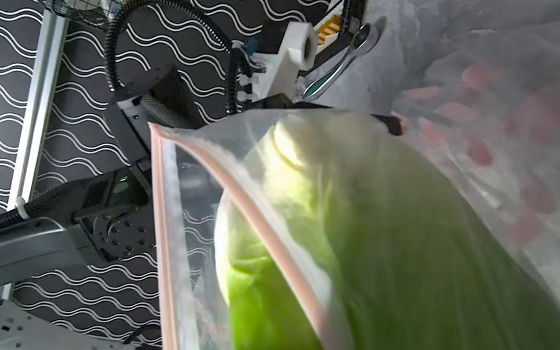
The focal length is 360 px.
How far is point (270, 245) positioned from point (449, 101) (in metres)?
0.27

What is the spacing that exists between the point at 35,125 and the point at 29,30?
142 millimetres

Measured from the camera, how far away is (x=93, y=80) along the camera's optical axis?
1.911 ft

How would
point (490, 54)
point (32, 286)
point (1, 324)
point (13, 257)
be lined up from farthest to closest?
point (32, 286) > point (1, 324) > point (13, 257) > point (490, 54)

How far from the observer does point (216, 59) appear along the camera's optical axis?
630 millimetres

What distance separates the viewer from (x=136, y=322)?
81.4 centimetres

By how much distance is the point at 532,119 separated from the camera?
250mm

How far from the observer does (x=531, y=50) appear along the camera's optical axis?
263 millimetres

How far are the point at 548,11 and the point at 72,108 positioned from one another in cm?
63.4

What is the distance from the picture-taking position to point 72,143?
612mm

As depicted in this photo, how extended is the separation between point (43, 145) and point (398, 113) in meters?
0.58

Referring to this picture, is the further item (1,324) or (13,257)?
(1,324)

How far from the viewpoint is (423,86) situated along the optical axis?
345 mm

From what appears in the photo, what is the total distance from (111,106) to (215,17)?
36.0cm

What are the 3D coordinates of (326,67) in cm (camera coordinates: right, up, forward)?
(6.2, 14.2, 51.6)

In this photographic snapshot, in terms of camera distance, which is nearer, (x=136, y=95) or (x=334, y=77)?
(x=136, y=95)

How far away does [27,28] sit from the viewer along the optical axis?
0.52m

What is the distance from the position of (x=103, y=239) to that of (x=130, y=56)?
1.205ft

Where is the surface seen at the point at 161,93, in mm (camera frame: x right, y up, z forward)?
(-103, 65, 298)

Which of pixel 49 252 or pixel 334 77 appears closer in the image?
pixel 49 252

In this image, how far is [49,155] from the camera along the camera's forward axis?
60.9cm

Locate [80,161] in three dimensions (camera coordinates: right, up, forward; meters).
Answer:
(-0.370, 0.023, 0.628)

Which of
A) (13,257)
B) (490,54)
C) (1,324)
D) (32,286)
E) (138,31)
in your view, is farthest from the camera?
(32,286)
